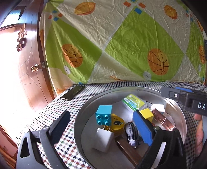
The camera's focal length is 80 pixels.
(1) What's the spatial distance between the white charger cube @ (103, 139) and the big round metal tin @ (90, 104)? [centimetres] Answer in JSON.
Solution: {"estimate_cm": 11.7}
(2) At what distance from the camera does the spot at pixel (99, 100) appear? [centimetres] Answer in JSON.
Solution: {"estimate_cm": 25.6}
(3) Less than 10 cm from the camera: is that where the big round metal tin @ (90, 104) is? Answer in JSON.
Solution: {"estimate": false}
